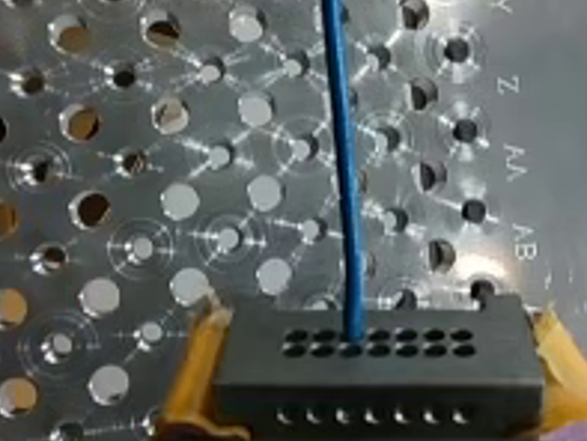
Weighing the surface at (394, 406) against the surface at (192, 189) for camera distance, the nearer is the surface at (394, 406).
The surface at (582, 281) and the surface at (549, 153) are 0.034m apart.
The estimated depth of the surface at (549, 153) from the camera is 0.222m.
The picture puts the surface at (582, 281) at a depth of 0.223m.
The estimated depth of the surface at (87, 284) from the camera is 0.208m.
